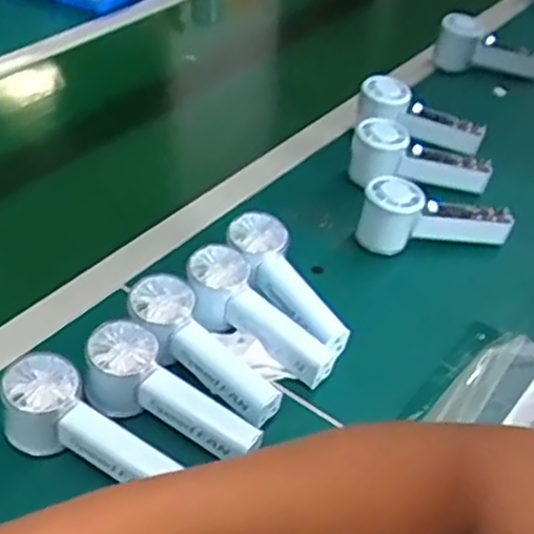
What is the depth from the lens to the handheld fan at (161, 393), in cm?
53.6
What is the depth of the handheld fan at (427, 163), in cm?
78.5
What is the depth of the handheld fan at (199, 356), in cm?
57.7
